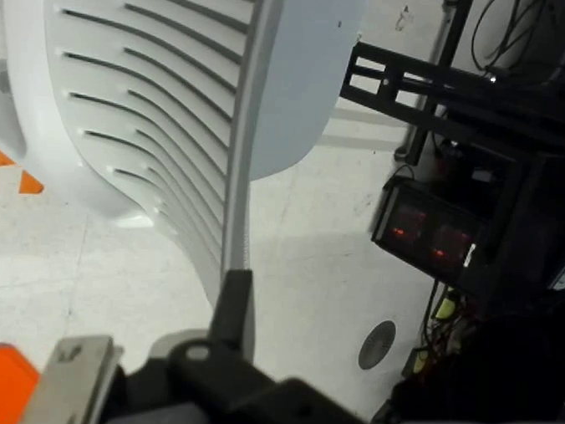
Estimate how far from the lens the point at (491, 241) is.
The point at (491, 241) sits about 102.3 centimeters away.
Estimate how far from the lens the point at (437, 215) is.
The point at (437, 215) sits about 187.3 centimeters away.
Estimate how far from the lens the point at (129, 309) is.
The point at (129, 309) sits about 152.9 centimeters away.
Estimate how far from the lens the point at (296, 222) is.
The point at (296, 222) sits about 180.4 centimeters away.
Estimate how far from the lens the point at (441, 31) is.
The point at (441, 31) sits about 189.0 centimeters away.
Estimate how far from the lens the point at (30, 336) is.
The point at (30, 336) sits about 137.5 centimeters away.
